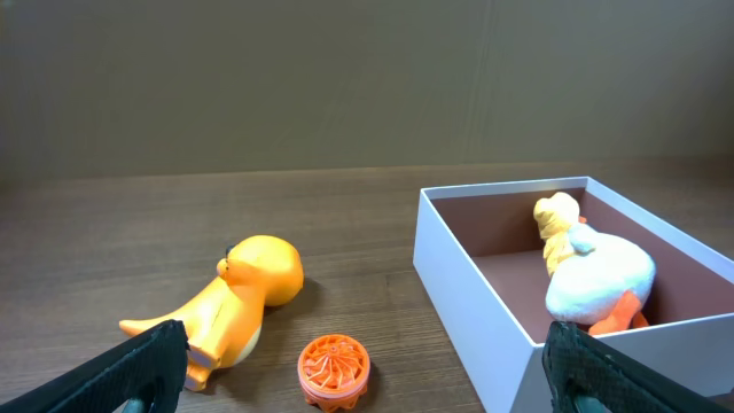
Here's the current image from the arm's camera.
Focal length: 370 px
forward distance from the jaw tips along the tool axis to the box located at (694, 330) ... 9.8 cm
the box left-right offset relative to the gripper ... 19.9 cm right
